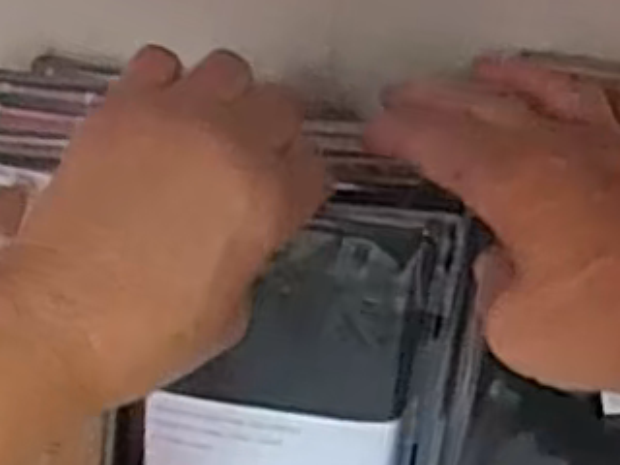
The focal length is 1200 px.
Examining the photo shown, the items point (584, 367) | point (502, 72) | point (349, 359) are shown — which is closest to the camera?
point (584, 367)

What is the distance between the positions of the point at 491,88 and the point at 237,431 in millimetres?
169

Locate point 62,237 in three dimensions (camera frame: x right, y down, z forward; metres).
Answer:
(-0.071, 0.001, 0.341)

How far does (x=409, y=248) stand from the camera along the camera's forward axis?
0.445 m

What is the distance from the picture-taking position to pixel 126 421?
1.684 ft

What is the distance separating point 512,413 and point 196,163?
0.627 ft

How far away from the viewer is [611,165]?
1.155 feet

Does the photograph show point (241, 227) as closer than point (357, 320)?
Yes

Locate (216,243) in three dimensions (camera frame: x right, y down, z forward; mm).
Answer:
(-26, 3, 338)

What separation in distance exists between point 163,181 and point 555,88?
14.1 cm

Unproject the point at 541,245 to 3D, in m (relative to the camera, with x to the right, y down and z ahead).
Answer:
(0.063, 0.003, 0.335)

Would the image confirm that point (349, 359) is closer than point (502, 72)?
No

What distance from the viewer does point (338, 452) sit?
476 millimetres

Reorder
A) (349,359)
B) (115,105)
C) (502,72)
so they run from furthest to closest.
(349,359) → (502,72) → (115,105)

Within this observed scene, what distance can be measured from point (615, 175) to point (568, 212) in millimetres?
20

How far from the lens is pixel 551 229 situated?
1.106 feet

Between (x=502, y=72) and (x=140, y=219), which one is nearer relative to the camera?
(x=140, y=219)

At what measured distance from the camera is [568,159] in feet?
1.165

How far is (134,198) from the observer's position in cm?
34.3

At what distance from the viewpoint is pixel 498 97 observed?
15.95 inches

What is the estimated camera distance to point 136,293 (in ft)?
1.074

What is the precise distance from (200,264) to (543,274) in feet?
0.307

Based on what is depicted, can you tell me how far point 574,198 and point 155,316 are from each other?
121 mm
